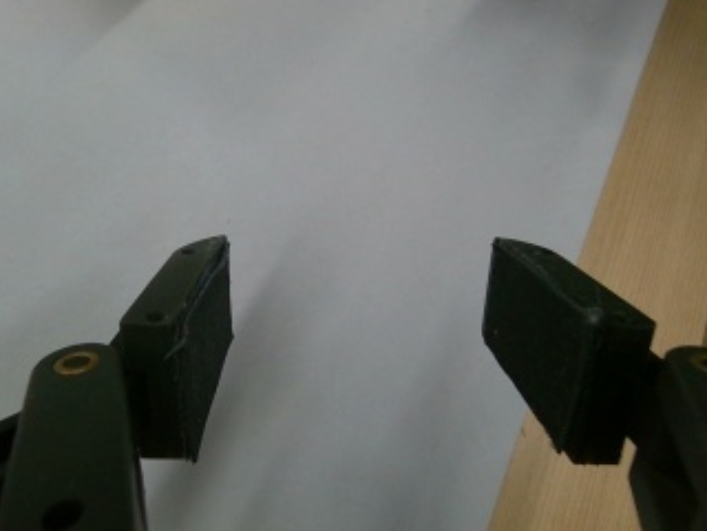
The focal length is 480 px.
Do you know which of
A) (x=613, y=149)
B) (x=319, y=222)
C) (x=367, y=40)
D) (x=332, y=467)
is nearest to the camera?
(x=332, y=467)

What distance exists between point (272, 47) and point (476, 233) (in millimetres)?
99

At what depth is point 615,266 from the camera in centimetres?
21.0

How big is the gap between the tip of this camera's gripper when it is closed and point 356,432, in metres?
0.06

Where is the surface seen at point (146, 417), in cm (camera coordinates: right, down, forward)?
(-3.1, 2.3, 7.0)

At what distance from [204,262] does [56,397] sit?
0.04m

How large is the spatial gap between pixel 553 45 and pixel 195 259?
195 millimetres

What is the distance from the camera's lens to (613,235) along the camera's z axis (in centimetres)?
21.5

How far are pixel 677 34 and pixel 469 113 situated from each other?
0.17 m

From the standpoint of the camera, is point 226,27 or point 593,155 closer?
point 226,27

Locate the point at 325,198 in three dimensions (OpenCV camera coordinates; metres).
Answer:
(-0.010, -0.023, 0.160)

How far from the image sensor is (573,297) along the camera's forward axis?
0.08 m

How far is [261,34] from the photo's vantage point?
172mm

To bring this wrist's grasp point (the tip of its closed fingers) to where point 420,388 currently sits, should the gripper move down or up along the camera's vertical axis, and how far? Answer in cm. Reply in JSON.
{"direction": "down", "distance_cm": 3.6}

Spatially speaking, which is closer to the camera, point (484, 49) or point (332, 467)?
point (332, 467)

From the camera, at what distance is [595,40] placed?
224mm

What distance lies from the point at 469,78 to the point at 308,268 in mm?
106

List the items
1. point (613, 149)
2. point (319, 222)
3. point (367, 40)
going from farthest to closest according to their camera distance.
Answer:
point (613, 149), point (367, 40), point (319, 222)

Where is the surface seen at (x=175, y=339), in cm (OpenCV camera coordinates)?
(-2.6, 1.1, 6.9)

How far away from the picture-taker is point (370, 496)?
13.8cm

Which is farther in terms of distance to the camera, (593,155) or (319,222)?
(593,155)

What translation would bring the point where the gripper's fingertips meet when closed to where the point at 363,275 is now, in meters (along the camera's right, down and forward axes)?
(0.003, 0.001, 0.044)

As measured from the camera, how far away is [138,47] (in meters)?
0.16

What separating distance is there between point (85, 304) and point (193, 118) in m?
0.07

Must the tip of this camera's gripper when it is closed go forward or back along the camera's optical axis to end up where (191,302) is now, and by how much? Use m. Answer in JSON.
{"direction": "back", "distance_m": 0.035}

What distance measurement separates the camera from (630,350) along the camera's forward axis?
7.4 centimetres

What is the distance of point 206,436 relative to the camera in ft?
0.42
